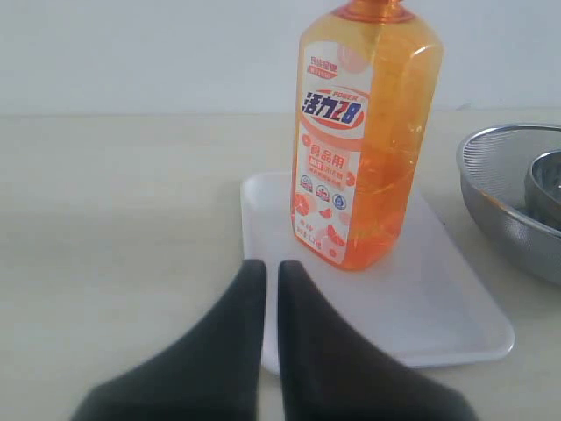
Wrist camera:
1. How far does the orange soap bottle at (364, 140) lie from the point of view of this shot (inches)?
It's 12.0 in away.
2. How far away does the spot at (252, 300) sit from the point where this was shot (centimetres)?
Its depth is about 9.1 cm.
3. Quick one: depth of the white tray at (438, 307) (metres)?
Estimated at 0.350 m.
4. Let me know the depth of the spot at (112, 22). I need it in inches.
I'd say 23.0 in.
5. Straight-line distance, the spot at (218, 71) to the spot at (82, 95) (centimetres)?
They're about 20.4 cm apart.
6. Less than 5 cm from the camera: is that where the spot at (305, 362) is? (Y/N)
N
